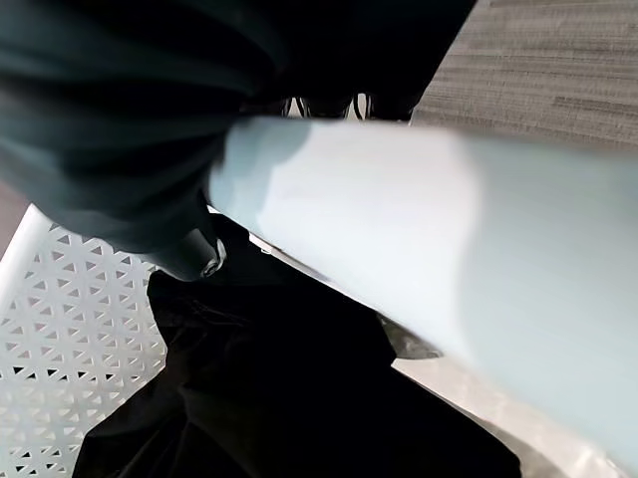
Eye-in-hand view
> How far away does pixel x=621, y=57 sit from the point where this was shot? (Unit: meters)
0.507m.
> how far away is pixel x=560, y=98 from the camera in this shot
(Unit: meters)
0.562m.
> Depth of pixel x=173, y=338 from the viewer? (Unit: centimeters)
20.4cm.
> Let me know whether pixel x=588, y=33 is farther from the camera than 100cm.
Nope.
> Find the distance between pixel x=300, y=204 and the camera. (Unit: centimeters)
6.6cm.
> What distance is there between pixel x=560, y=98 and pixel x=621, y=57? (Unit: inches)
3.9in.
